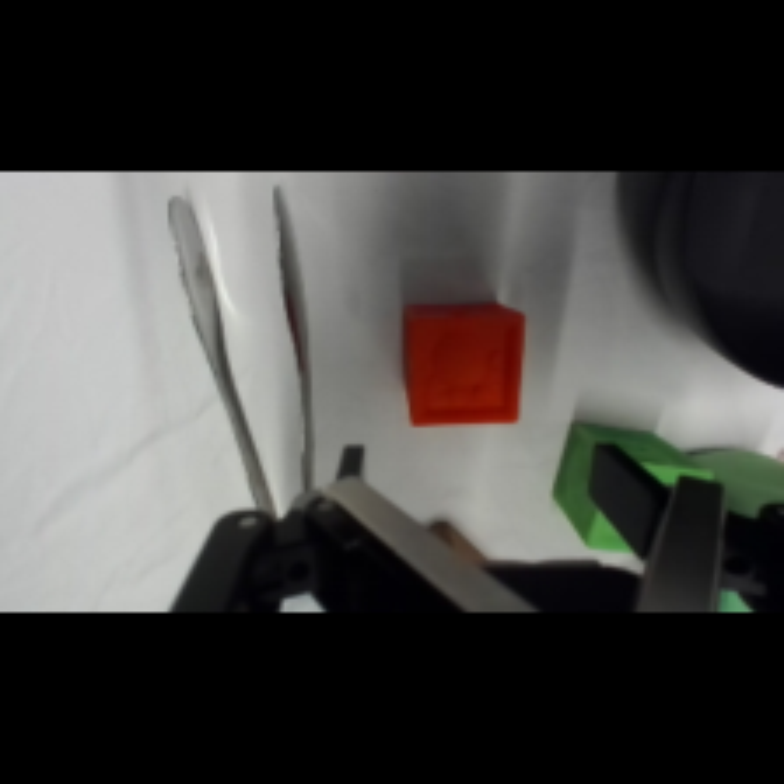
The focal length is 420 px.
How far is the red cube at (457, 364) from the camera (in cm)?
21.2
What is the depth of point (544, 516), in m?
0.293
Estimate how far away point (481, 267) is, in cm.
24.3
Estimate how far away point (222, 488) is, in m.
0.281
